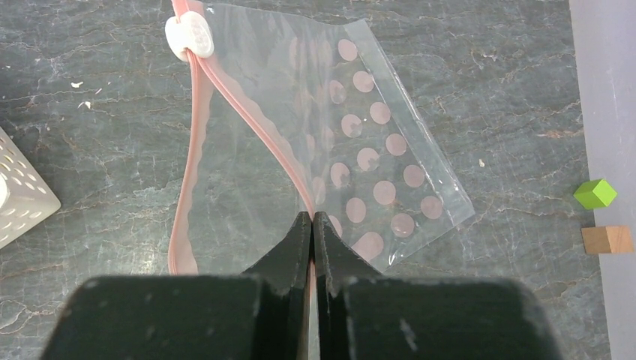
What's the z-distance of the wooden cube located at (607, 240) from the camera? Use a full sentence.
In this image, the depth of the wooden cube located at (607, 240) is roughly 35.4 cm.
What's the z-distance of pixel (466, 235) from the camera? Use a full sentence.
In this image, the depth of pixel (466, 235) is roughly 35.8 cm.
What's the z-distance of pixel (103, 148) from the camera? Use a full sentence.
In this image, the depth of pixel (103, 148) is roughly 31.9 cm.
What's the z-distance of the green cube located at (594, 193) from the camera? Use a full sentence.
In this image, the depth of the green cube located at (594, 193) is roughly 36.9 cm.
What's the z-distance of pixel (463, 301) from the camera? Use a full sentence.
In this image, the depth of pixel (463, 301) is roughly 3.3 cm.
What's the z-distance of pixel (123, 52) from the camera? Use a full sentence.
In this image, the depth of pixel (123, 52) is roughly 34.4 cm.
